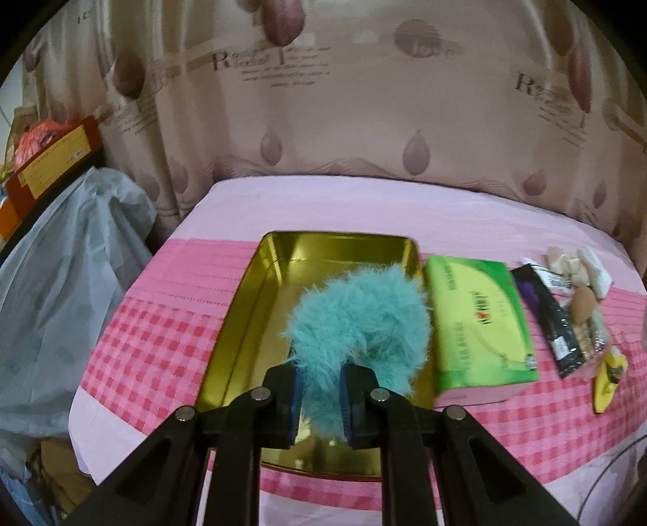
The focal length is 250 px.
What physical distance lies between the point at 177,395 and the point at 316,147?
45.9 centimetres

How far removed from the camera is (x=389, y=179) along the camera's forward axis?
445mm

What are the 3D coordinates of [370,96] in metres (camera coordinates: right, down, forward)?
(0.088, -0.312, 0.337)

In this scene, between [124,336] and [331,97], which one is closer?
[124,336]

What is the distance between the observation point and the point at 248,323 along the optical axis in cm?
24.5

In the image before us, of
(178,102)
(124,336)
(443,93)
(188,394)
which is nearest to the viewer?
(188,394)

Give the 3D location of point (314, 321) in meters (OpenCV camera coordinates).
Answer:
(-0.002, 0.019, 0.108)

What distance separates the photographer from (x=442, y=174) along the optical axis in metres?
0.406

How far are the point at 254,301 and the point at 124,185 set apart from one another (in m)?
0.683

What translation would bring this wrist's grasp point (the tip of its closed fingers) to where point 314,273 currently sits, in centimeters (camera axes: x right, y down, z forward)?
(-0.6, -4.1, 16.5)

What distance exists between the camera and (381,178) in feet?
1.467

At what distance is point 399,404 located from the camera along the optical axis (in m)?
0.069

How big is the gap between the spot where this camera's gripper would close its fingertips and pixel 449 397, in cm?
11.3

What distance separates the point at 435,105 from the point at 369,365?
43.6cm

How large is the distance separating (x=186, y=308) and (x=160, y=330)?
4.5 centimetres

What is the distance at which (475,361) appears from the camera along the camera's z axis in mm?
144

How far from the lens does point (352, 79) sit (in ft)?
1.042

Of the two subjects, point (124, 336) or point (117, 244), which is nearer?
point (124, 336)

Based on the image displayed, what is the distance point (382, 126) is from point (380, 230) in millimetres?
206

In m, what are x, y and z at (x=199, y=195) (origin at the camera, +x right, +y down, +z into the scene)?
(-0.270, -0.186, 0.493)

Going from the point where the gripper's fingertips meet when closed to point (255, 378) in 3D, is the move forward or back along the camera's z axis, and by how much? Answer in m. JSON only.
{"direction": "forward", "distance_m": 0.085}

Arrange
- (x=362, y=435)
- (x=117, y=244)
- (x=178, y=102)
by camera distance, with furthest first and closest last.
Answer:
(x=117, y=244) → (x=178, y=102) → (x=362, y=435)

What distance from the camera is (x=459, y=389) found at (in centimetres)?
13.9

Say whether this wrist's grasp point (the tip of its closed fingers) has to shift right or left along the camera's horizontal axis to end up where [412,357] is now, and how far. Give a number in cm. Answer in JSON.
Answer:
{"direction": "right", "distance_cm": 4.4}

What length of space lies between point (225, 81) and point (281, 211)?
29.9cm

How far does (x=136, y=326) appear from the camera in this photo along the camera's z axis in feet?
0.850

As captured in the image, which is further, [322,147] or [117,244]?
[117,244]
